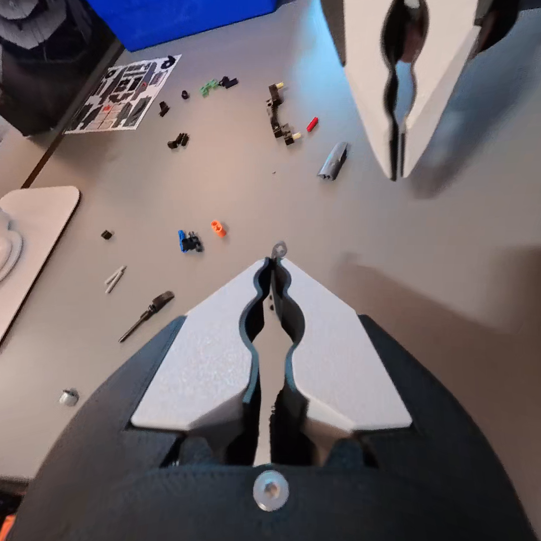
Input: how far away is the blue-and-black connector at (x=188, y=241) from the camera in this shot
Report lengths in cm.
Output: 25.9
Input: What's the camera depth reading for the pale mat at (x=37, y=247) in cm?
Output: 34.0
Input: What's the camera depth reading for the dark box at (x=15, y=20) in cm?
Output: 42.8
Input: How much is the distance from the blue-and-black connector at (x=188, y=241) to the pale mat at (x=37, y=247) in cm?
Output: 21.3
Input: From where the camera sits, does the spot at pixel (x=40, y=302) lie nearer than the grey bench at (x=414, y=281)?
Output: no
